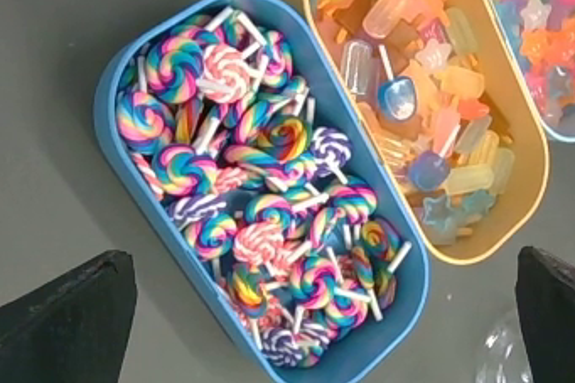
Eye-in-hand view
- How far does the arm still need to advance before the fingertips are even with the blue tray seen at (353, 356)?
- 6.6 centimeters
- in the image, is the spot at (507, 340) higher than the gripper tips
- no
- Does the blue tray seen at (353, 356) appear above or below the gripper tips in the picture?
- below
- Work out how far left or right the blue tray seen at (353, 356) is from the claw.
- 1.6 centimeters to the right
